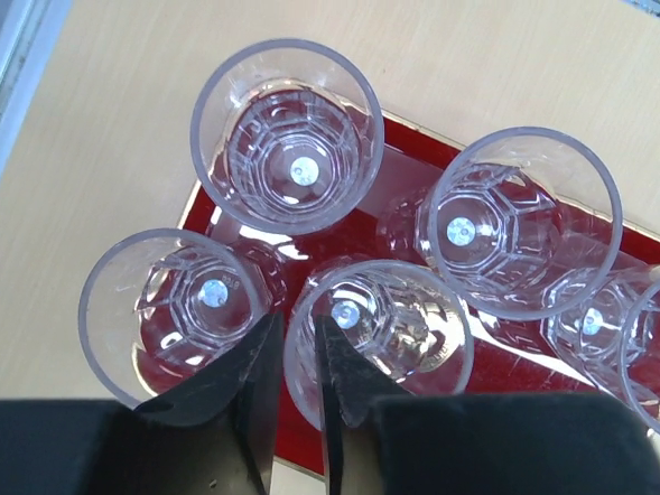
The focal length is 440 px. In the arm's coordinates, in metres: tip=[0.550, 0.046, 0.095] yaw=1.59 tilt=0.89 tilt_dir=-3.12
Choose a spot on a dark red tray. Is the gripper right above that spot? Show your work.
Dark red tray: at (418, 153)
Spot straight below the gripper: (305, 308)
Gap right in the picture ≈ 0.055 m
Gap up in the picture ≈ 0.074 m
Picture right, in the arm's axes = (cos(yaw), sin(yaw)) = (cos(1.59), sin(1.59)) = (-0.019, 1.000)
Picture up, in the arm's axes = (-sin(yaw), cos(yaw)) = (-1.000, -0.019)
Move = gap right × picture right + gap up × picture up = 0.055 × (-0.019, 1.000) + 0.074 × (-1.000, -0.019) = (-0.075, 0.054) m
New position = tip + move = (0.550, 0.046) + (-0.075, 0.054) = (0.475, 0.100) m
Distance to move = √((-0.075)² + 0.054²) = 0.092 m
Lined up (within 0.02 m)? 0.092 ≥ 0.02, so no
